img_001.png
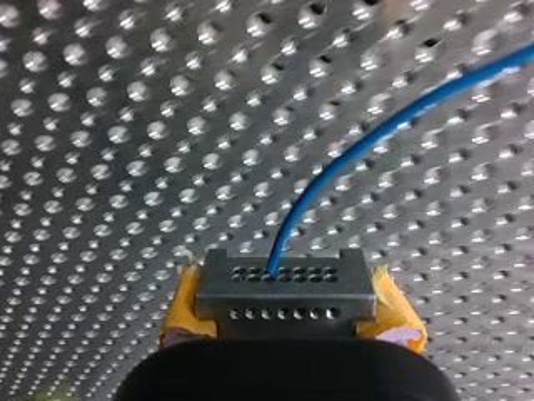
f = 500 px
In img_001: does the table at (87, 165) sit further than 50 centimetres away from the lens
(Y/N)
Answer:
N
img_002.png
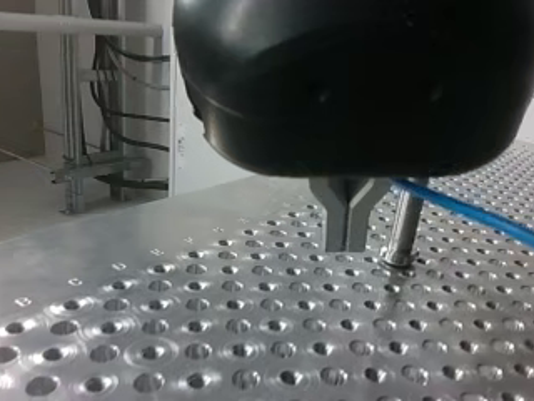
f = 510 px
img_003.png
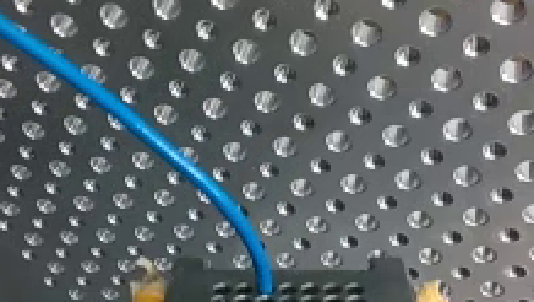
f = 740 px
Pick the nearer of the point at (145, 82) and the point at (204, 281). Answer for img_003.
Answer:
the point at (204, 281)
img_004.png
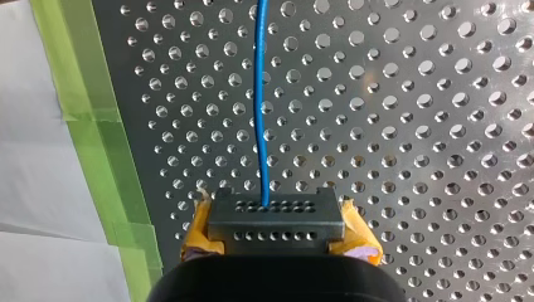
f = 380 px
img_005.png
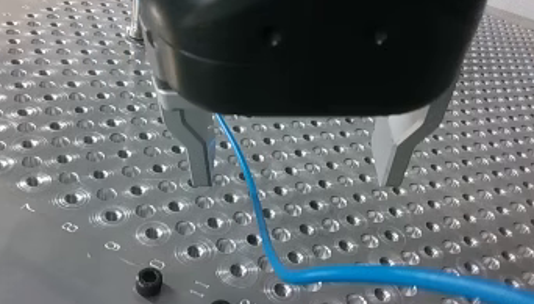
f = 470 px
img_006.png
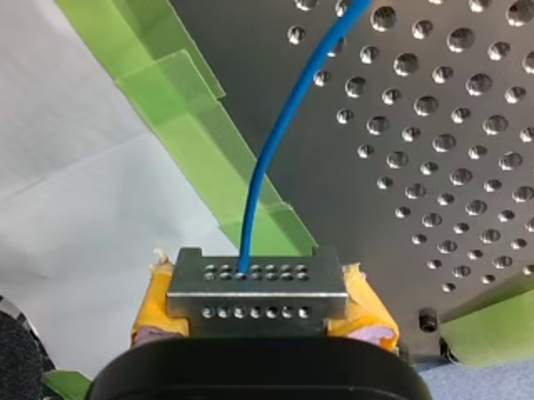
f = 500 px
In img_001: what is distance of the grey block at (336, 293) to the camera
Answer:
11.2 centimetres
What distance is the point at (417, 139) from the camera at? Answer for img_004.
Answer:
24.3 centimetres
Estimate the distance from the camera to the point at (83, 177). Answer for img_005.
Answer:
22.2 centimetres
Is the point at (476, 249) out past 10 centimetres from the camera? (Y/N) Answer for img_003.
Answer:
Y
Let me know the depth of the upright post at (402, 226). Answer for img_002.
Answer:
23.8 centimetres
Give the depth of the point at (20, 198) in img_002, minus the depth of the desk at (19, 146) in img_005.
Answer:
179.5 centimetres
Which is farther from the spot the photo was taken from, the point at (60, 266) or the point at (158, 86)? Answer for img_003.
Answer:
the point at (60, 266)
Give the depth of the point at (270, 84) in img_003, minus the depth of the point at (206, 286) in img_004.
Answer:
17.1 centimetres
